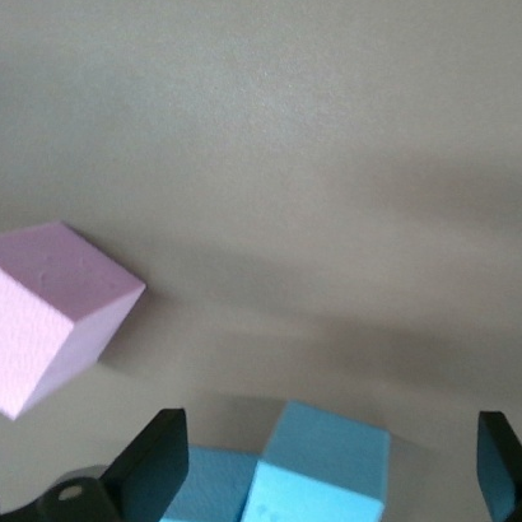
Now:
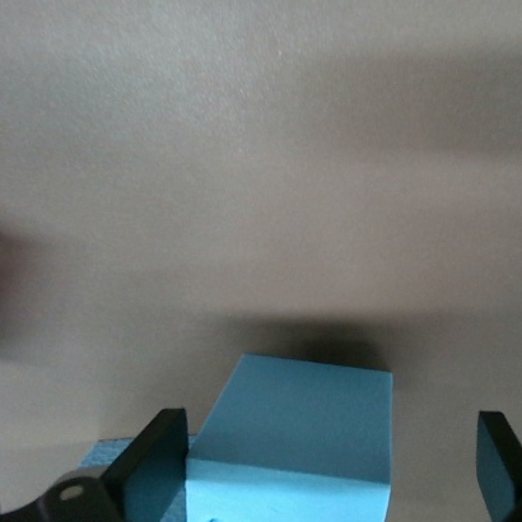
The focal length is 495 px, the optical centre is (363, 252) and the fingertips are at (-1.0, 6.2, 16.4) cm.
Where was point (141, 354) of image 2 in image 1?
[218, 386]
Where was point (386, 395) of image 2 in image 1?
[384, 444]
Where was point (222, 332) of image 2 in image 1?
[279, 379]
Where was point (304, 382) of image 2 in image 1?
[332, 424]
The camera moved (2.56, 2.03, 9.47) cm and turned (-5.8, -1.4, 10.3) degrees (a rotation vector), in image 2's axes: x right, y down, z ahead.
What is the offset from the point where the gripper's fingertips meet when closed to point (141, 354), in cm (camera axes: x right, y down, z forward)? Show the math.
In image 1: (218, 386)
Lens distortion: small
Without the rotation = (218, 386) rotated by (5.8, 1.4, -10.3) degrees = (255, 355)
Parallax in x = 255 − 141 = 114 px
Pixels from centre = 255 − 363 = -108 px
Depth = (focal length × move right − pixels from centre × move ahead) / parallax = (495 × 2.56 − (-108) × 9.47) / 114 = (1267.2 − (-1022.76)) / 114 = 2289.96 / 114 = 20.1 cm
Right of the camera = (x − centre x) × depth / focal length = (141 − 363) × 20.1 / 495 = -9.0 cm
Down from the camera = (y − centre y) × depth / focal length = (354 − 252) × 20.1 / 495 = 4.1 cm
From the fingertips = (right, down, depth) − fingertips = (-9.0, 4.1, 20.1) − (-1.0, 6.2, 16.4) = (-8.0, -2.1, 3.7) cm
Between the fingers? no
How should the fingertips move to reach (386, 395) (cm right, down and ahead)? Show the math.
In image 1: (384, 444)
Lens distortion: small
Without the rotation = (384, 444) rotated by (5.8, 1.4, -10.3) degrees = (424, 381)
Parallax in x = 424 − 386 = 38 px
Pixels from centre = 424 − 363 = 61 px
Depth = (focal length × move right − pixels from centre × move ahead) / parallax = (495 × 2.56 − 61 × 9.47) / 38 = (1267.2 − 577.67) / 38 = 689.53 / 38 = 18.1 cm
Right of the camera = (x − centre x) × depth / focal length = (386 − 363) × 18.1 / 495 = 0.8 cm
Down from the camera = (y − centre y) × depth / focal length = (395 − 252) × 18.1 / 495 = 5.2 cm
From the fingertips = (right, down, depth) − fingertips = (0.8, 5.2, 18.1) − (-1.0, 6.2, 16.4) = (1.8, -1.0, 1.7) cm
Between the fingers? no
